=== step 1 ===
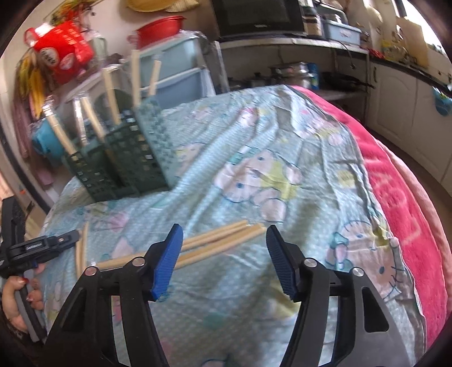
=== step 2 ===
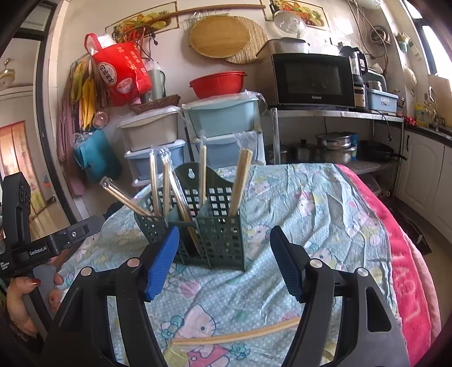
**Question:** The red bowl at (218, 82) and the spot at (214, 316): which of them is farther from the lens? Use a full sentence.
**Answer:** Comparing the red bowl at (218, 82) with the spot at (214, 316), the object at greater depth is the red bowl at (218, 82).

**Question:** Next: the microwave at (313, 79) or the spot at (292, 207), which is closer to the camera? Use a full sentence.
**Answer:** Depth-wise, of the microwave at (313, 79) and the spot at (292, 207), the nearer is the spot at (292, 207).

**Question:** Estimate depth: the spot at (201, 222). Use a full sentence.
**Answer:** The spot at (201, 222) has a depth from the camera of 23.3 cm.

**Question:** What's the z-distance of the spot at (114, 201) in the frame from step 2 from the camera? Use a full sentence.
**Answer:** The spot at (114, 201) in the frame from step 2 lies at roughly 118.6 cm from the camera.

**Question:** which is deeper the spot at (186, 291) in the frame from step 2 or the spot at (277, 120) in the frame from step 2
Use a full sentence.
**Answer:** Between the spot at (186, 291) in the frame from step 2 and the spot at (277, 120) in the frame from step 2, the greater distance from the camera belongs to the spot at (277, 120) in the frame from step 2.

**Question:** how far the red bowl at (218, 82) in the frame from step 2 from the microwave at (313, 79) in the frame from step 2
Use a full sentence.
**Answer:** The distance separating the red bowl at (218, 82) in the frame from step 2 and the microwave at (313, 79) in the frame from step 2 is roughly 44.0 cm.

